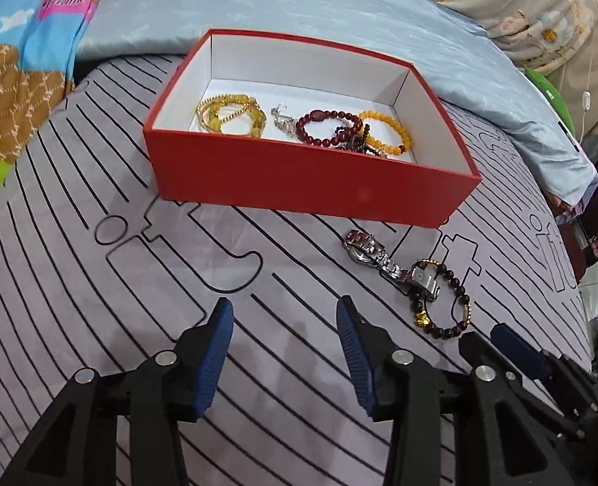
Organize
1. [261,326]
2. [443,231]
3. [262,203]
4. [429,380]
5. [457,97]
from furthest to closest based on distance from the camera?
[457,97] > [443,231] > [262,203] > [261,326] > [429,380]

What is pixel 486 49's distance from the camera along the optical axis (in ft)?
2.199

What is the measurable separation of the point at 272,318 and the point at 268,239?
0.177 feet

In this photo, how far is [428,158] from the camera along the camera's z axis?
9.67 inches

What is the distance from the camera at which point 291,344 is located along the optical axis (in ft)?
0.540

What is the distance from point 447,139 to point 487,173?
0.132m

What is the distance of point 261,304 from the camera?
6.76 inches

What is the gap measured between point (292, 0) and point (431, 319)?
0.568 m

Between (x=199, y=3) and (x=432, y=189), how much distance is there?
1.531 ft

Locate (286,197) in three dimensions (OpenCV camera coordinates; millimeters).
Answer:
(-8, -31, 193)

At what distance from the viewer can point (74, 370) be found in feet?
0.404

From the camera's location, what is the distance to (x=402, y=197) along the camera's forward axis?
0.192m

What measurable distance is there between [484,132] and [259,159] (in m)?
0.384

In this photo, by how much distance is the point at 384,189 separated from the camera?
0.185 metres

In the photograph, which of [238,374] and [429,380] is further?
[238,374]

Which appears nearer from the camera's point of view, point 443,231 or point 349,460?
point 349,460

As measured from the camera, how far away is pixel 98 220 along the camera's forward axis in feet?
0.562

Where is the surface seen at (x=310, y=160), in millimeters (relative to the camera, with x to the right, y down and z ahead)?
(7, -47, 161)

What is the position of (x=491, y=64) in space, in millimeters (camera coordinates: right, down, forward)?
(557, -489, 558)

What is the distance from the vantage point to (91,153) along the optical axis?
197 millimetres

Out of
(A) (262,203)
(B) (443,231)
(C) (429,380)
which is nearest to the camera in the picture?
(C) (429,380)

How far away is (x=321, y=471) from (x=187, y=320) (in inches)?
4.85

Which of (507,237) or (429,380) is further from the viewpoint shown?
(507,237)
